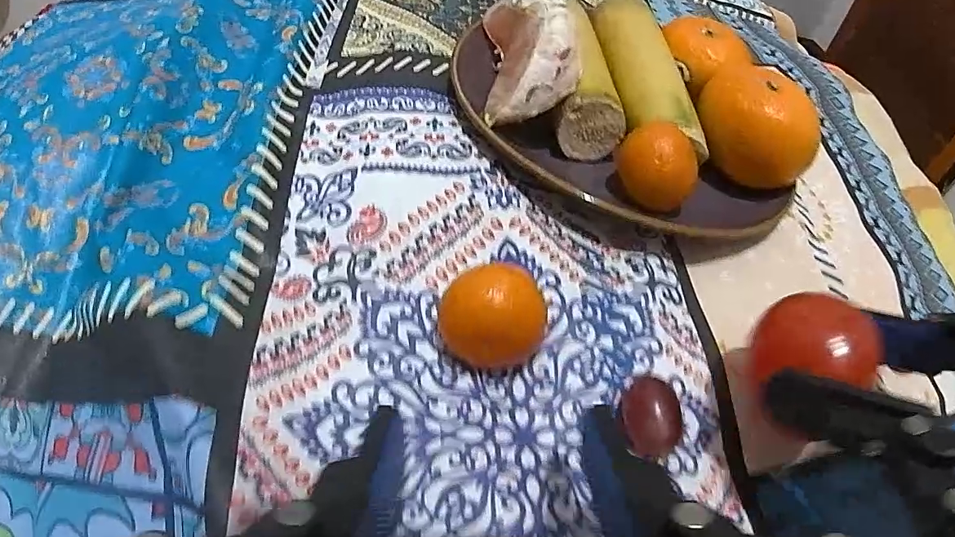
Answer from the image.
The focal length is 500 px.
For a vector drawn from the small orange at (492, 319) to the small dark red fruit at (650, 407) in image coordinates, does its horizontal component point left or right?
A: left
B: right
B
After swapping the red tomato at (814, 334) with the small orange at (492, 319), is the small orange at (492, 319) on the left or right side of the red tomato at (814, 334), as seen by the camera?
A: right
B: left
A
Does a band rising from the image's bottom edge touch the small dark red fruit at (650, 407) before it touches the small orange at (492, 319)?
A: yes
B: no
A
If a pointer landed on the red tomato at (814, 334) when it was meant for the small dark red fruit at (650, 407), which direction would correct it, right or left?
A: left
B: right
A
